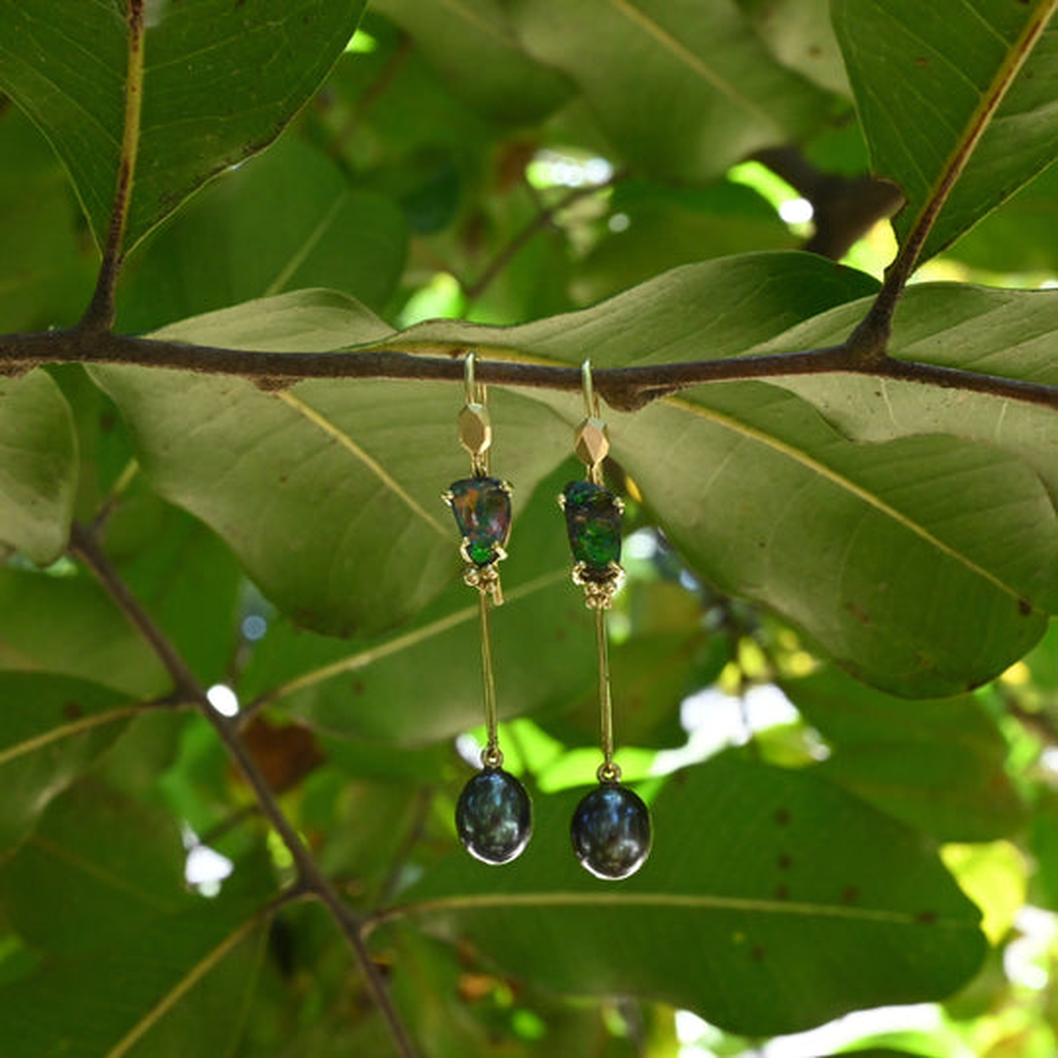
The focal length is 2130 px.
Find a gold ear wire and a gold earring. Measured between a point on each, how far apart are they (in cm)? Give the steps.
Gold ear wire: pixel (475, 420), depth ≈ 21.0 cm
Gold earring: pixel (602, 577), depth ≈ 21.3 cm
Difference in the image plane ≈ 2.0 cm
Depth difference = 21.3 - 21.0 = 0.3 cm
Distance = sqrt(difference in the image plane^2 + depth difference^2) = sqrt(2.0^2 + 0.3^2) = 2.0 cm
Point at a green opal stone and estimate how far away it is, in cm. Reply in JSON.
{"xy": [592, 524], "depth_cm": 21.1}
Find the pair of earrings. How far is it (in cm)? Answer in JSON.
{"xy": [598, 577], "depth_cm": 21.3}
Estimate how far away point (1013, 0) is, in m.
0.195
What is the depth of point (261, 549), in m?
0.252
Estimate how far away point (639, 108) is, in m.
0.306
